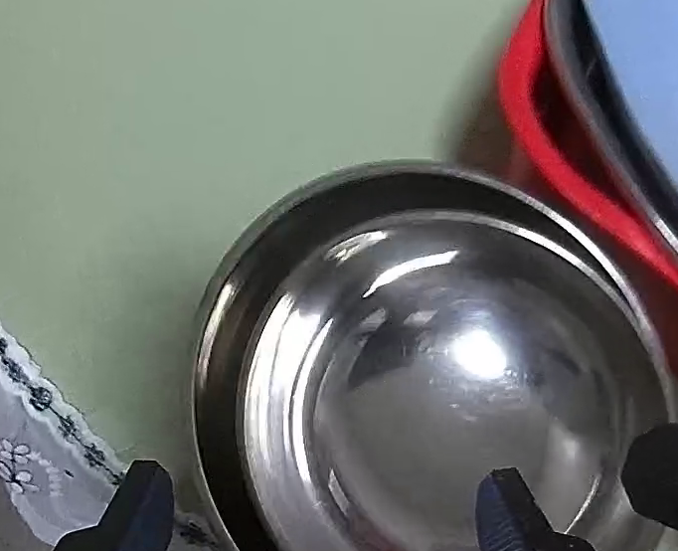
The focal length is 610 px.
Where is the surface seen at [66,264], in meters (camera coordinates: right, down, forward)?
(-0.121, -0.006, 0.256)

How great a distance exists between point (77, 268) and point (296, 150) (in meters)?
0.123

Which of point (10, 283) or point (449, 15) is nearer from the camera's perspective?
point (10, 283)

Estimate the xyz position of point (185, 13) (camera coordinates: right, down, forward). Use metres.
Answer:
(-0.091, -0.157, 0.339)

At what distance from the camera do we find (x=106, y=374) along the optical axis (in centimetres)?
24.0

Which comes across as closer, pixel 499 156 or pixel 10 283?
pixel 10 283

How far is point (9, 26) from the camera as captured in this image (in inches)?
12.28

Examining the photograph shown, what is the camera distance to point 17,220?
0.261 m

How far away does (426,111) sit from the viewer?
34.0 cm

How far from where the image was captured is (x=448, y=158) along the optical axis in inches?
12.93

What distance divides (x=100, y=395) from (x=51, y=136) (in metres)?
0.136

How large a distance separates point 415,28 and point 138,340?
257 mm

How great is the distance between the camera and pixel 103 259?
260 mm

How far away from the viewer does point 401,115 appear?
0.334m

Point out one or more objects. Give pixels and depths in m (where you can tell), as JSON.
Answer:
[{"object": "round green table", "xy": [202, 43], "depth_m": 0.330}, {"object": "tilted steel plate", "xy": [639, 162]}, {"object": "steel bowl", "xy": [435, 401]}, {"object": "red basin", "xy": [570, 122]}]

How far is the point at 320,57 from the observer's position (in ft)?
1.123

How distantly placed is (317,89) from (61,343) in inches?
7.48

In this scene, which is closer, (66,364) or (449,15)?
(66,364)
